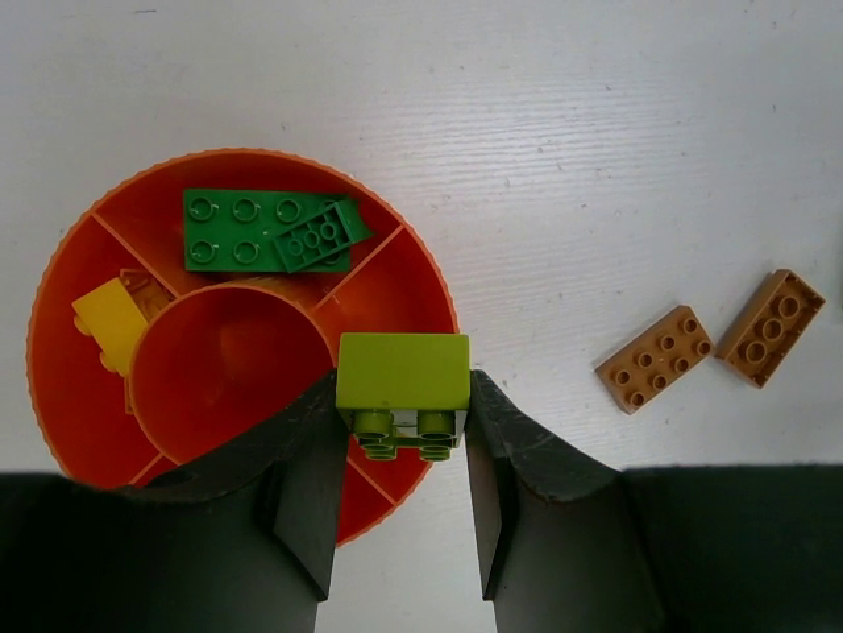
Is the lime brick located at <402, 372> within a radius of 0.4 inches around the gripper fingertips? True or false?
false
